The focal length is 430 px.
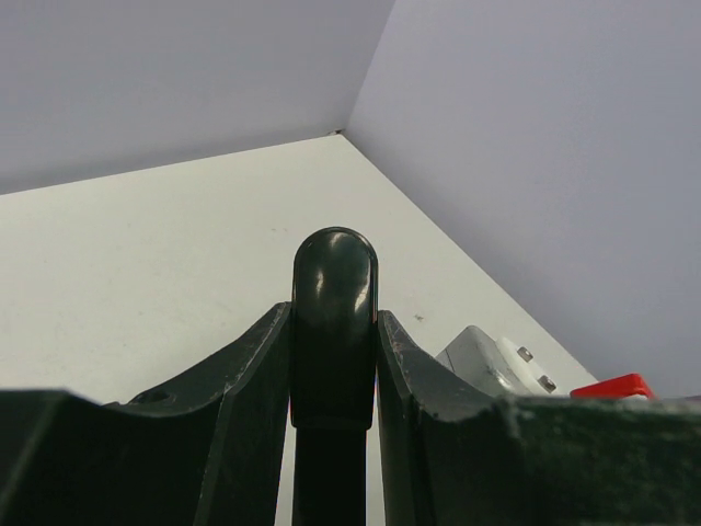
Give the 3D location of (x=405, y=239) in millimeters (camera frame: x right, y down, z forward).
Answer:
(92, -46, 692)

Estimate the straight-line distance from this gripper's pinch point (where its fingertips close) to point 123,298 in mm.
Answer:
389

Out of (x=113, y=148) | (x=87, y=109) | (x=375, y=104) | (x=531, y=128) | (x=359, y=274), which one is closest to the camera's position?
(x=359, y=274)

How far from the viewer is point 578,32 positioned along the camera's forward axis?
541mm

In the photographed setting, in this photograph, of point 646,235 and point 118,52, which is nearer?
point 118,52

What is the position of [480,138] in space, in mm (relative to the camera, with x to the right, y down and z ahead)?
(209, -204, 678)

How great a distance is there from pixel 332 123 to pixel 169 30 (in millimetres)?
381

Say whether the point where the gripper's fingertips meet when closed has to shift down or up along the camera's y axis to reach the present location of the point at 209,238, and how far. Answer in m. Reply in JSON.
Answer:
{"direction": "up", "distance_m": 0.055}

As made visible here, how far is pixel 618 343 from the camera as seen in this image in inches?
24.92

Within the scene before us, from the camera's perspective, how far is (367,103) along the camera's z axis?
808mm

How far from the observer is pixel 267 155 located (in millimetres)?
716

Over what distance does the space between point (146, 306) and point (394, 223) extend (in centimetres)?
40.3

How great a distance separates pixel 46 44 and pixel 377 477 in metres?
0.55

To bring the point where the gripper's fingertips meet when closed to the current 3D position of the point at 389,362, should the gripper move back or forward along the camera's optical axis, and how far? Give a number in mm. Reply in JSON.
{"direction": "back", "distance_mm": 53}

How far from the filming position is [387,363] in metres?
0.10

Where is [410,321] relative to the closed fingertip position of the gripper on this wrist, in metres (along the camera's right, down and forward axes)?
(0.088, 0.054, 0.426)

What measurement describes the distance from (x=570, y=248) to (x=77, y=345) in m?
0.64

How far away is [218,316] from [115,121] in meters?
0.28

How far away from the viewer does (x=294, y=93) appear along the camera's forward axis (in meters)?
0.70

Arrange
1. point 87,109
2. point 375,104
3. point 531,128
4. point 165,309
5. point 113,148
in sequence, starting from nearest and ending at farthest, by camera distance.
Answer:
point 165,309, point 87,109, point 113,148, point 531,128, point 375,104

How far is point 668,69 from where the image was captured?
49.4 centimetres

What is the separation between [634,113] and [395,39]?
38.9 centimetres

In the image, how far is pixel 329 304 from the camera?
0.427ft

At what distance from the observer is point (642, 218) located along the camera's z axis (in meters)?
0.56

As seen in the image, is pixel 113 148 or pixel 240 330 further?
pixel 113 148

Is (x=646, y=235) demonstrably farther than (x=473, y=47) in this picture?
No

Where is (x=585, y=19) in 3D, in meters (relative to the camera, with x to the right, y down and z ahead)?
(0.297, -0.311, 0.532)
